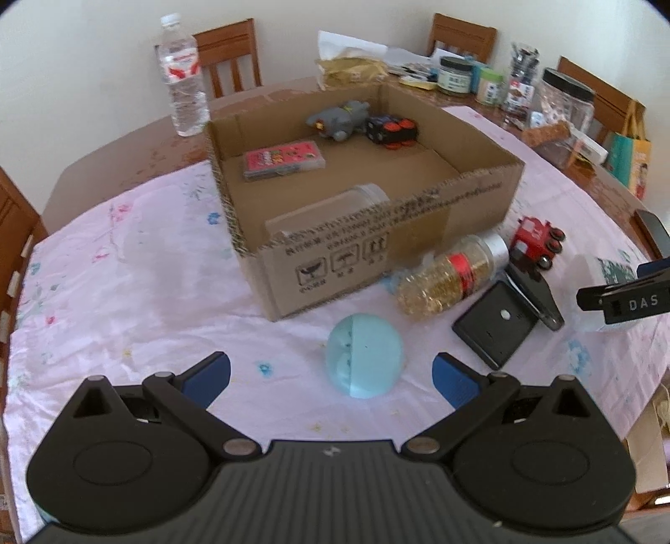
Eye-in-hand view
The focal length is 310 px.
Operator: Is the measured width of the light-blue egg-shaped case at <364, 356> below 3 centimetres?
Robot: No.
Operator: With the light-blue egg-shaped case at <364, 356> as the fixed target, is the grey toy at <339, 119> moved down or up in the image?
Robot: Down.
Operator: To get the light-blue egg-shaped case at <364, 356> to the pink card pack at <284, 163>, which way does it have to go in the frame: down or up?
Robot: Up.
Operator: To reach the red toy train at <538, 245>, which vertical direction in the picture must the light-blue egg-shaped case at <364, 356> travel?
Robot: Up.
